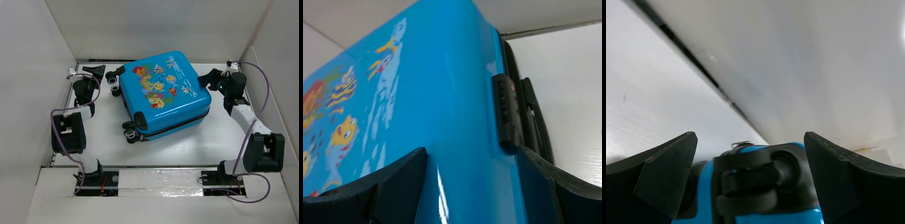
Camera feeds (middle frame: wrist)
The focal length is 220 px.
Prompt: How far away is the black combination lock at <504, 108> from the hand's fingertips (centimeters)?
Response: about 4.8 cm

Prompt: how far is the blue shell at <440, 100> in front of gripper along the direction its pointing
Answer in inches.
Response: about 1.6 in

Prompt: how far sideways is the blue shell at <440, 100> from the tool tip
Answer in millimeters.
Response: 24 mm left

